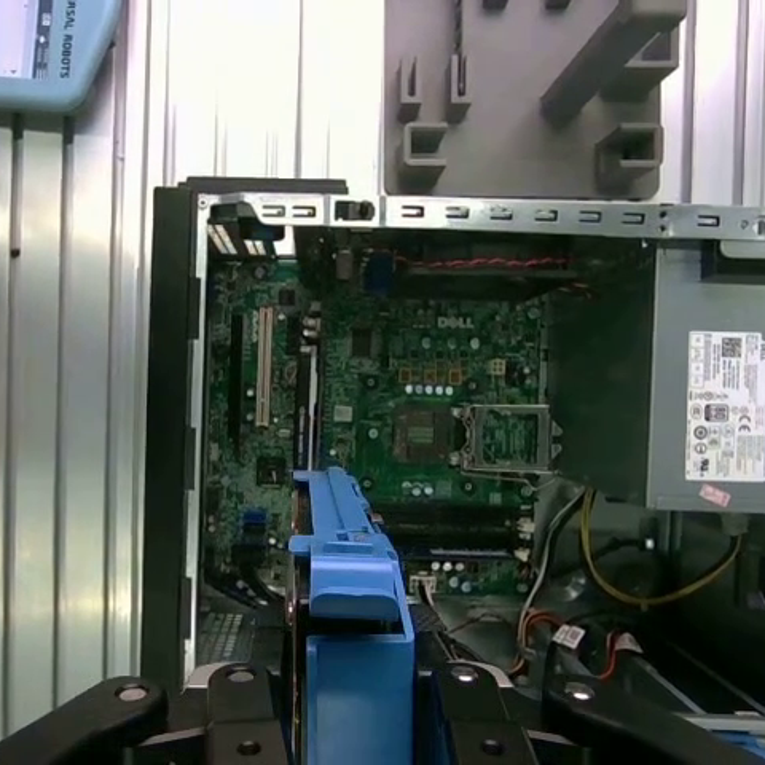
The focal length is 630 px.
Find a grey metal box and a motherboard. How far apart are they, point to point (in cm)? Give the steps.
Grey metal box: at (620, 343), depth ≈ 36.2 cm
Motherboard: at (416, 394), depth ≈ 46.8 cm
Difference across the image ≈ 10.3 cm
Depth difference = 46.8 - 36.2 = 10.6 cm
Distance = √(difference across the image² + depth difference²) = √(10.3² + 10.6²) = 14.8 cm
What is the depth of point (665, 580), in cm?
47.0
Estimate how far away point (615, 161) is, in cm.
45.3
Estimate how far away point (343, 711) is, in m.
0.125
